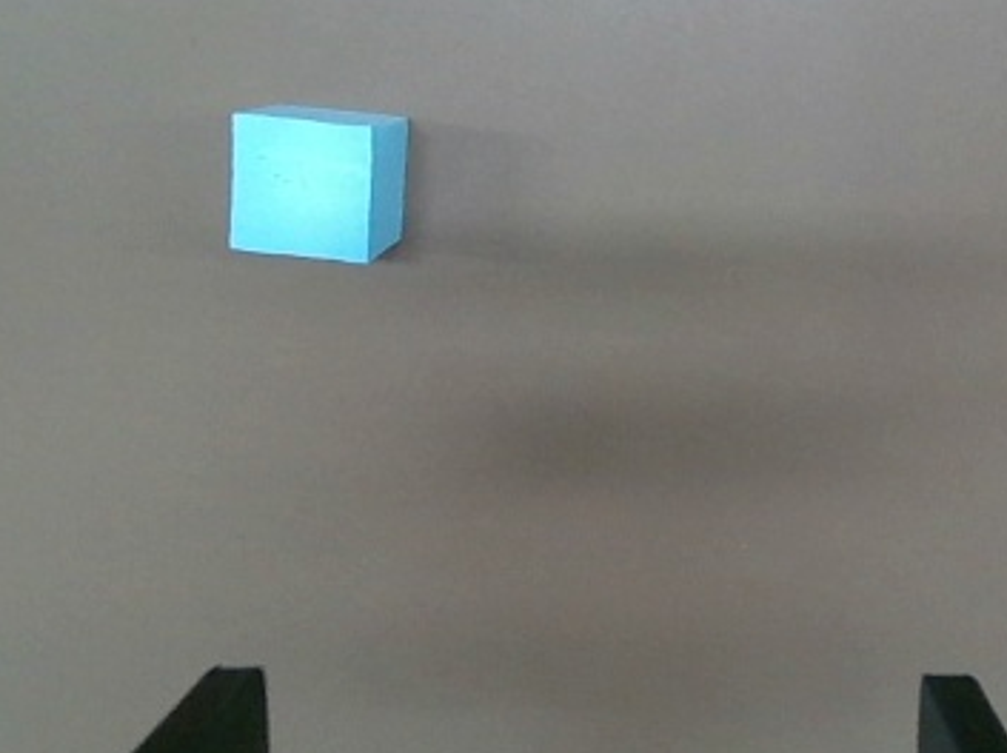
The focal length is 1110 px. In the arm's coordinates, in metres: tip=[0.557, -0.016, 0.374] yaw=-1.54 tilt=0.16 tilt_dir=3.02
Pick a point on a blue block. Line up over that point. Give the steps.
Blue block: pixel (320, 172)
Spot straight below the gripper: (664, 214)
Gap right in the picture: about -0.146 m
Gap up in the picture: about 0.031 m
Picture right, in the arm's axes = (cos(yaw), sin(yaw)) = (cos(-1.54), sin(-1.54)) = (0.031, -1.000)
Picture up, in the arm's axes = (-sin(yaw), cos(yaw)) = (1.000, 0.031)
Move = gap right * picture right + gap up * picture up = -0.146 * (0.031, -1.000) + 0.031 * (1.000, 0.031) = (0.026, 0.147) m
Goal = tip + move = (0.557, -0.016) + (0.026, 0.147) = (0.583, 0.131) m
Distance to move = sqrt(0.026^2 + 0.147^2) = 0.149 m
Already lined up (within 0.02 m)? 0.149 >= 0.02, so no
